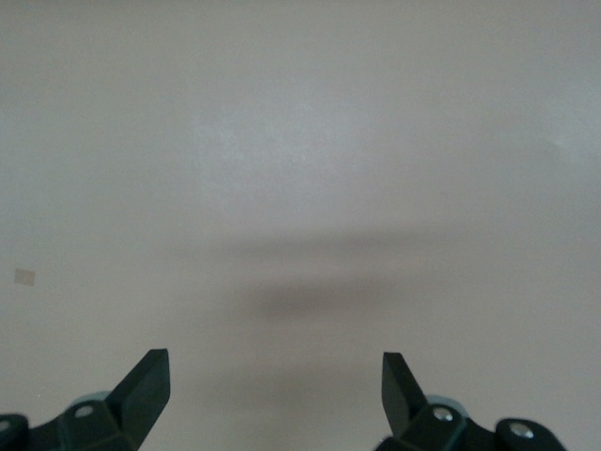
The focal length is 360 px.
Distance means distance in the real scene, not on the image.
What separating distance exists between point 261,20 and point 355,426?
0.646m

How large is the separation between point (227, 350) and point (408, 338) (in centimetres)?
28.9

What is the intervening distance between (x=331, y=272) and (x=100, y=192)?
0.369 metres

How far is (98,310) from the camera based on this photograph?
0.561 metres

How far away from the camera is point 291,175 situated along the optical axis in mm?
544

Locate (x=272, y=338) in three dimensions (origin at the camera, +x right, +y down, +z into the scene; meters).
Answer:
(-0.047, 0.176, 0.573)

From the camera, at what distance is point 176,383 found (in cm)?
57.7

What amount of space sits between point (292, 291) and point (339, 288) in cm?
7.3

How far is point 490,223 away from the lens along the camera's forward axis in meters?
0.560

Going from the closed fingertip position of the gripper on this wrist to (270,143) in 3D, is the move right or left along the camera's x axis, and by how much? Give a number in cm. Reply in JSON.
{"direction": "left", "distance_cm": 3.7}

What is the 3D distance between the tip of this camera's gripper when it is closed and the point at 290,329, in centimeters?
42.0

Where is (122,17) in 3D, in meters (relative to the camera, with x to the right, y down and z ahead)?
(-0.257, -0.299, 0.513)

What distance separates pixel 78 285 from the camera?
555mm

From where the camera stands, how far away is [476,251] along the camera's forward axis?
0.565 meters

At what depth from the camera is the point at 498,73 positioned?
535 millimetres

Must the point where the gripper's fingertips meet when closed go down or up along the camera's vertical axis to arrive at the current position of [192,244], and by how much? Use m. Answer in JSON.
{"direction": "up", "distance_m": 0.033}

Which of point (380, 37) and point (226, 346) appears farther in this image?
point (226, 346)

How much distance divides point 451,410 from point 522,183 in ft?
1.809

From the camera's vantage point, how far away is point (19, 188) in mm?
537

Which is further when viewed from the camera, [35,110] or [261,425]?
[261,425]

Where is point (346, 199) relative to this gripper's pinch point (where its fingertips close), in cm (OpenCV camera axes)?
(7.6, -10.1, 38.7)

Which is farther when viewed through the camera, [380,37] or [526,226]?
[526,226]

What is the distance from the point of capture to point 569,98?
0.541m

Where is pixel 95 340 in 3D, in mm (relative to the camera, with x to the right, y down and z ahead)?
(-326, 179, 566)

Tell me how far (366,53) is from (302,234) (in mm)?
282
